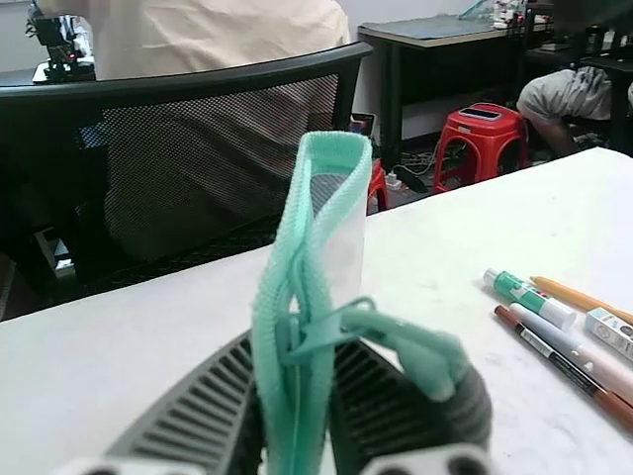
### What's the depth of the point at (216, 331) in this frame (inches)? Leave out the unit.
14.7

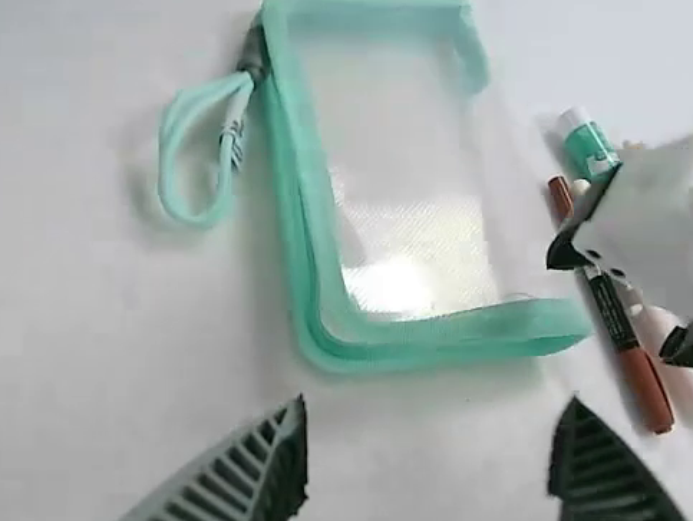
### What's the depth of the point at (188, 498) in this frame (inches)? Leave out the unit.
3.8

